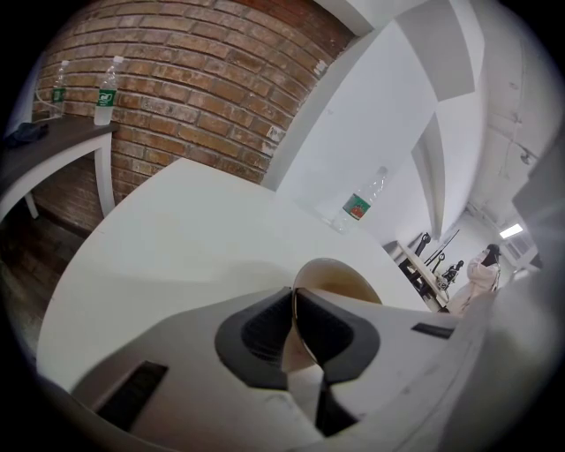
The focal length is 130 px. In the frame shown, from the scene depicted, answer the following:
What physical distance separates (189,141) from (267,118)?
282 mm

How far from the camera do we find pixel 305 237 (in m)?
0.267

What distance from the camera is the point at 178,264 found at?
10.1cm

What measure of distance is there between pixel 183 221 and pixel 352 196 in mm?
384

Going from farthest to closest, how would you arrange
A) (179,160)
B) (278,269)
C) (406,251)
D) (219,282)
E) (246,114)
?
(406,251) → (246,114) → (179,160) → (278,269) → (219,282)

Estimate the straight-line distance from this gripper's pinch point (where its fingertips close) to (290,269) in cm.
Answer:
7.0

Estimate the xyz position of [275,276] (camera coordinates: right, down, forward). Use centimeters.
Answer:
(-1.5, 6.6, 15.7)

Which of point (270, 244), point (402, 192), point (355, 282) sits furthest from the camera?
point (402, 192)

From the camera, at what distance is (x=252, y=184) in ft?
1.094

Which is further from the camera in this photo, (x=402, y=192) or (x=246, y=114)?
(x=402, y=192)

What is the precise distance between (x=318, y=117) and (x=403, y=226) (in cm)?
145.7

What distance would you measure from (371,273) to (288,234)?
9.81 inches

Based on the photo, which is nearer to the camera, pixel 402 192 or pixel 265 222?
pixel 265 222

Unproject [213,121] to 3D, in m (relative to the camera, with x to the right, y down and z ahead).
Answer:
(-0.246, -0.334, 0.339)

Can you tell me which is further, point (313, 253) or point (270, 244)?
point (313, 253)

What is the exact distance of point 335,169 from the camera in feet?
1.217

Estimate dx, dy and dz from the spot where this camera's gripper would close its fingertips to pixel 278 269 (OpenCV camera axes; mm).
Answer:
(-21, 8, 58)

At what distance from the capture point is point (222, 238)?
0.506ft

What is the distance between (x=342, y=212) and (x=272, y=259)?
27.4 cm

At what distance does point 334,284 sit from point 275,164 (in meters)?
0.409

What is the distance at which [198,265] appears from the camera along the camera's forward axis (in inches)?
4.45

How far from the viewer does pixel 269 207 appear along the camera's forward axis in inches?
11.07

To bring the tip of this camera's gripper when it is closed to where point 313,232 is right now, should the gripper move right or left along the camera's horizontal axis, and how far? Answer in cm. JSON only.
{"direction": "right", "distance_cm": 5.1}

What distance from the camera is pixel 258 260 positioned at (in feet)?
0.528

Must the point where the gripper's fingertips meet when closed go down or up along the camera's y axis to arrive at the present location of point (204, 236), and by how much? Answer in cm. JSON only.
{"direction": "up", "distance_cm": 3.8}

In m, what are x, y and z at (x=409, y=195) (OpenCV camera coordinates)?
(0.994, -0.226, 0.858)

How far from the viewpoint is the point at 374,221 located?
2.951 feet
